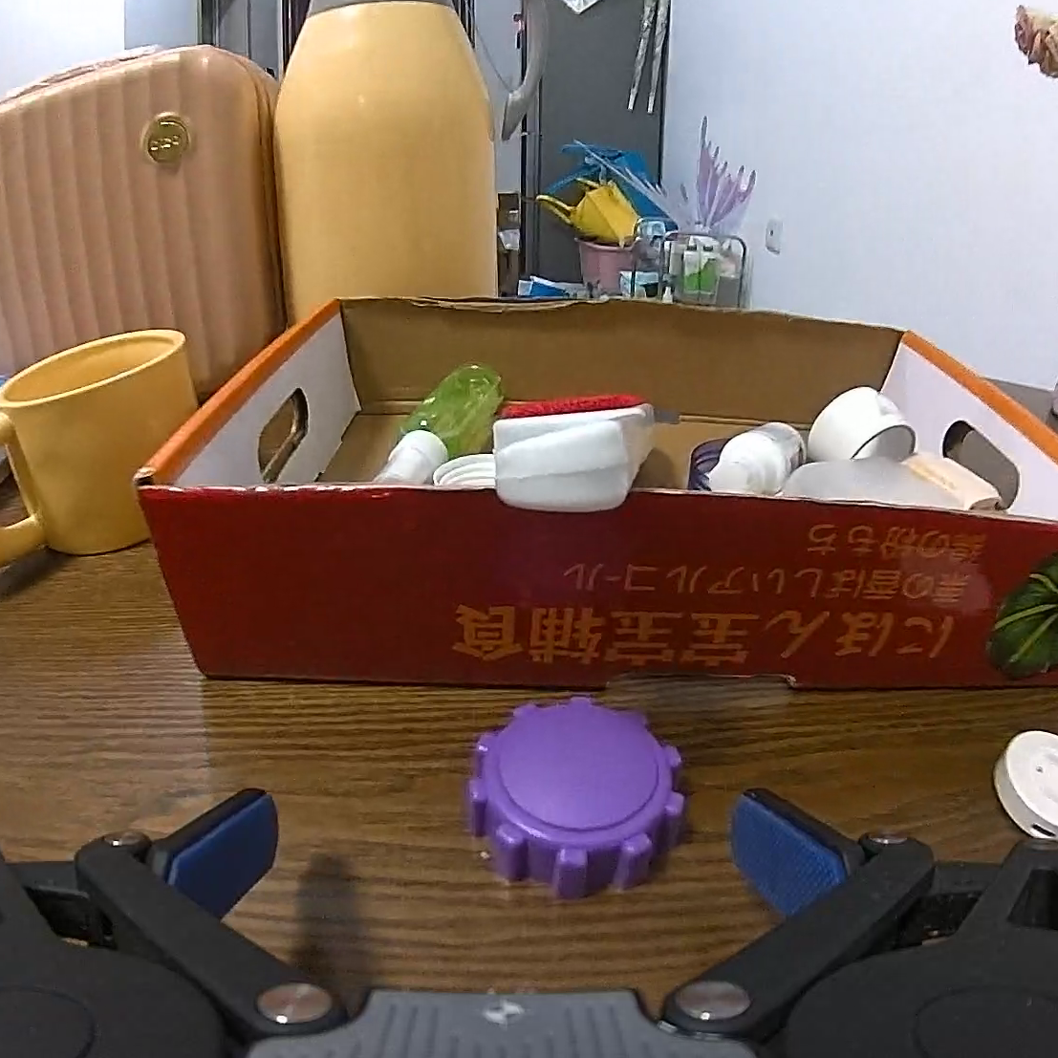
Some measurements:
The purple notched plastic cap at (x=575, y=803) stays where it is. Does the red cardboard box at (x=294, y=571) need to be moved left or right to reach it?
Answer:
right
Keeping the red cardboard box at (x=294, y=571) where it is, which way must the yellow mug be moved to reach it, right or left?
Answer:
right
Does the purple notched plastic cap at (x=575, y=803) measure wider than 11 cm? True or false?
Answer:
false
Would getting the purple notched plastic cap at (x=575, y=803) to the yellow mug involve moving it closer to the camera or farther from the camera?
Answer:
farther
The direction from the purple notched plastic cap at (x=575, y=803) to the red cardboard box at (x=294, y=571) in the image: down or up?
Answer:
up
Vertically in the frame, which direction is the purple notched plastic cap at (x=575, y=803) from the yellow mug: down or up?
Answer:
down
